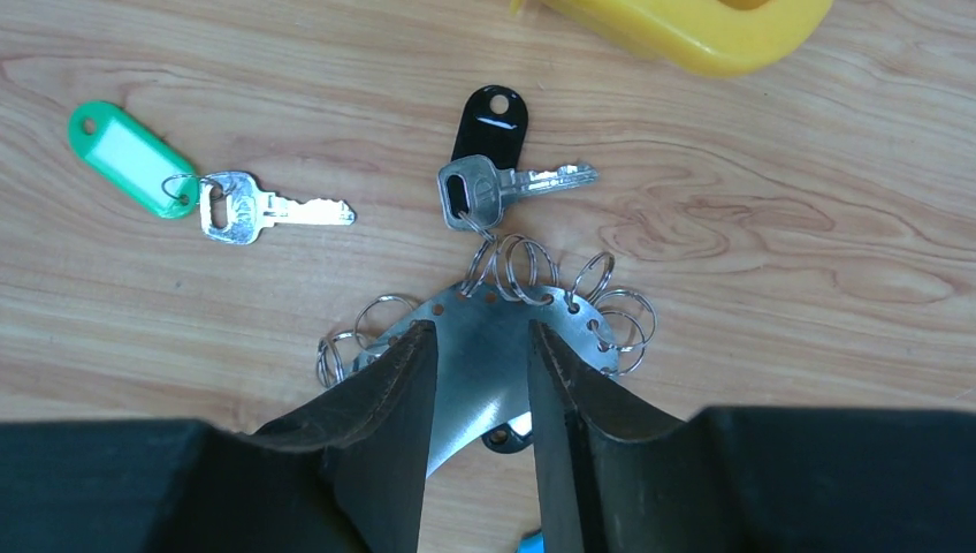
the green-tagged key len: 4.9 cm
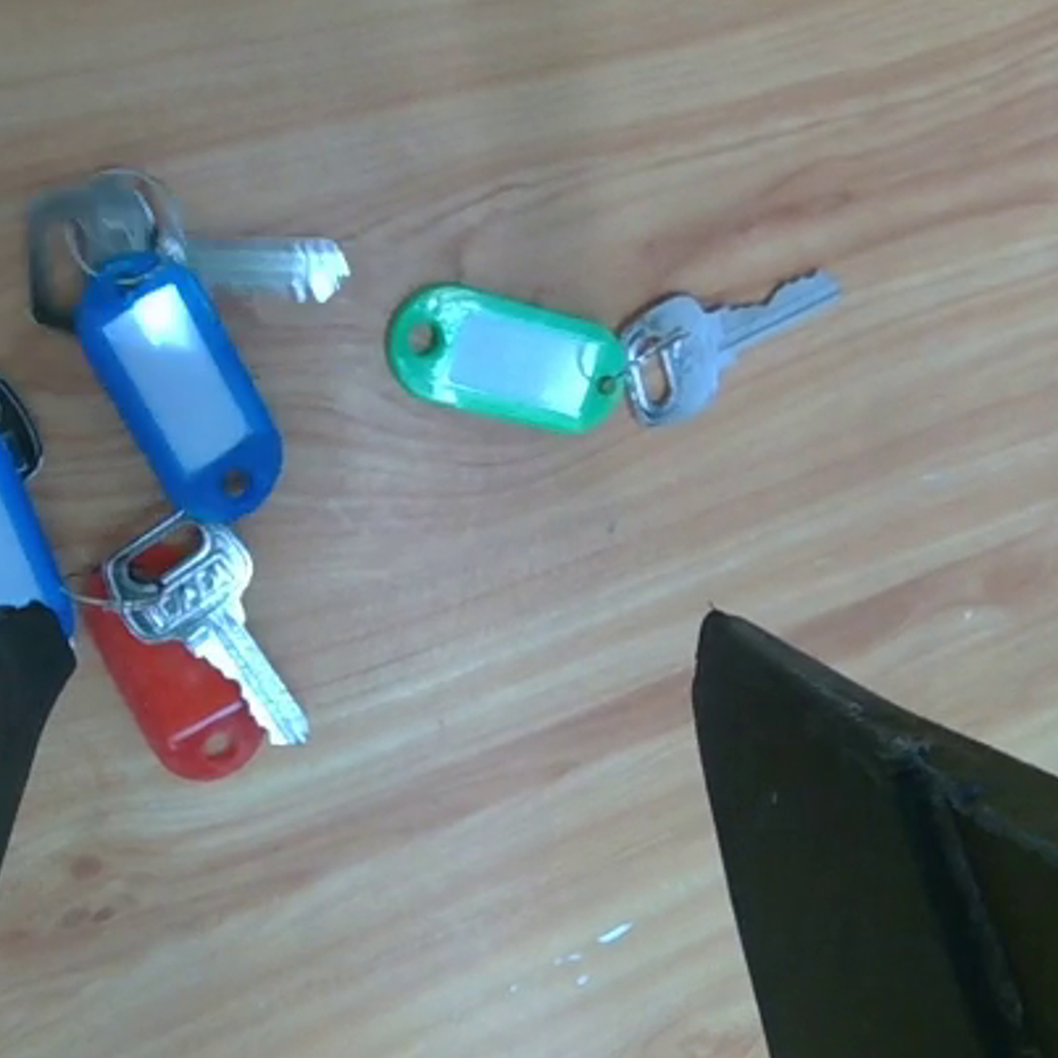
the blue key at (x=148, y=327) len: 4.7 cm
